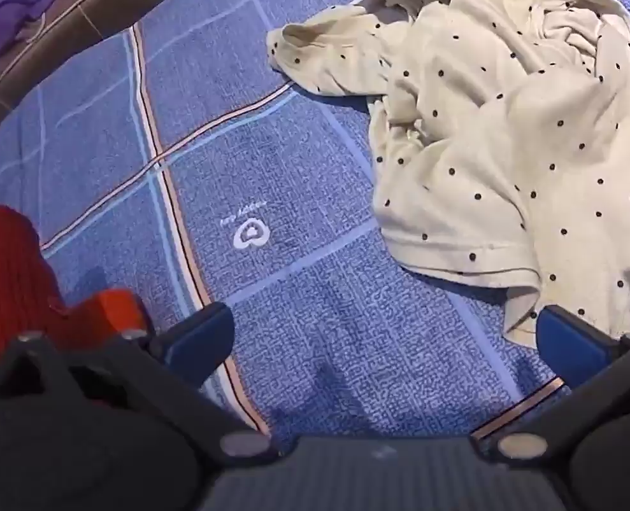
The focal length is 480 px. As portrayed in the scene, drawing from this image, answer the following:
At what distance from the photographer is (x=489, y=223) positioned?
0.241 m

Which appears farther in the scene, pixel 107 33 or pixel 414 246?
pixel 107 33

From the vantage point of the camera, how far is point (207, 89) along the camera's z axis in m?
0.422

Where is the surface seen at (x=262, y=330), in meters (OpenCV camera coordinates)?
(-0.034, 0.049, 0.306)

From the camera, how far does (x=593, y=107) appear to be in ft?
0.807

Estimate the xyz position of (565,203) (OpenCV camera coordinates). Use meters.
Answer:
(0.154, -0.029, 0.264)

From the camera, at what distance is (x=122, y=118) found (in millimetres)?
450

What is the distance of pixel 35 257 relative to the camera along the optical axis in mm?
260

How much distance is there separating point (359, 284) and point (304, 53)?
198 millimetres

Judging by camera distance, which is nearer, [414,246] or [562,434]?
[562,434]

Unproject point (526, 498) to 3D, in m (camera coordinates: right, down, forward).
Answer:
(0.025, 0.032, 0.050)

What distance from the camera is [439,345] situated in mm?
263

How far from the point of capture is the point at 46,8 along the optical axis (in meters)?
0.778

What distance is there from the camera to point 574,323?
11.6cm

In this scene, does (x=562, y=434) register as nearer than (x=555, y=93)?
Yes

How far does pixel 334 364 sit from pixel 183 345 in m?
0.174

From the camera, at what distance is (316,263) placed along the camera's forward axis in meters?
0.318

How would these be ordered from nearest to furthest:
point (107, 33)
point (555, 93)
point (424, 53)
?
point (555, 93) < point (424, 53) < point (107, 33)

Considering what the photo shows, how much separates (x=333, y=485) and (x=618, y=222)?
26.4cm

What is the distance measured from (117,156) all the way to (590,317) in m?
0.421

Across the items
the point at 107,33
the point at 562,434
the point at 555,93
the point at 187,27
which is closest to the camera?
the point at 562,434

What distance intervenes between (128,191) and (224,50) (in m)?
0.172

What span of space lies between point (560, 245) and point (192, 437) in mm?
251
